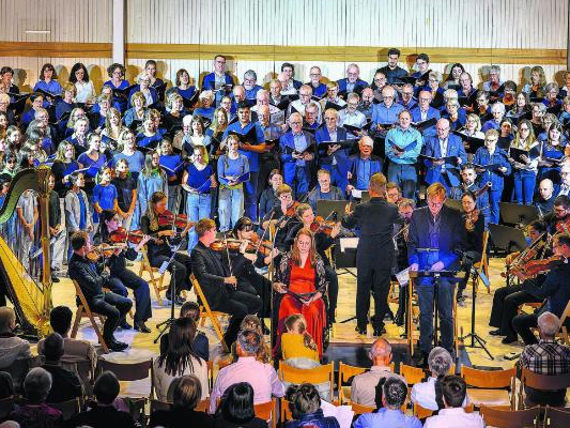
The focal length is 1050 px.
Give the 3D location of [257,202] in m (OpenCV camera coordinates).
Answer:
(-0.35, -0.14, 13.14)

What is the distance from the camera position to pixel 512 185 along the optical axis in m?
13.8

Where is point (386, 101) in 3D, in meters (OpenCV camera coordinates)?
(1.34, -1.49, 13.96)

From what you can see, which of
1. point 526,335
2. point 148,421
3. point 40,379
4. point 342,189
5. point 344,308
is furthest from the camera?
point 342,189

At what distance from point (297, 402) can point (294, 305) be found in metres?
3.00

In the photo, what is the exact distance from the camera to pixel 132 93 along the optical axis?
1527 cm

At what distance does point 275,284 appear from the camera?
28.7ft

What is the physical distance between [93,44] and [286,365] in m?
11.8

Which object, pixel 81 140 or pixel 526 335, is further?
pixel 81 140

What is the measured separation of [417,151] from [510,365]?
465 cm

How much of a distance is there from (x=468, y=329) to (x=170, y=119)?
18.9 feet

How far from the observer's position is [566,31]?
17.9 meters

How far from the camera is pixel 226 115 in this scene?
13.6 m

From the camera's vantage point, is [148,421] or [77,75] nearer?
[148,421]

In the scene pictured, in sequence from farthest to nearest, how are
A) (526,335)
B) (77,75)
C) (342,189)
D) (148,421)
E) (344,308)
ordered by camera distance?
(77,75), (342,189), (344,308), (526,335), (148,421)

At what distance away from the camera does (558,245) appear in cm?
878

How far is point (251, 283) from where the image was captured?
31.0ft

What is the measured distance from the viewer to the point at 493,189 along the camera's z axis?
13622 mm

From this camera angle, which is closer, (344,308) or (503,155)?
(344,308)

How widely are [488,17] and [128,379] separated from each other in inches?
502

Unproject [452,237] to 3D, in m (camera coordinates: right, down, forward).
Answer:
(1.37, 0.19, 8.64)

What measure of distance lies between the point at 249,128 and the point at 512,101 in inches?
161

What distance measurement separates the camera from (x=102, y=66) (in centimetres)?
1767
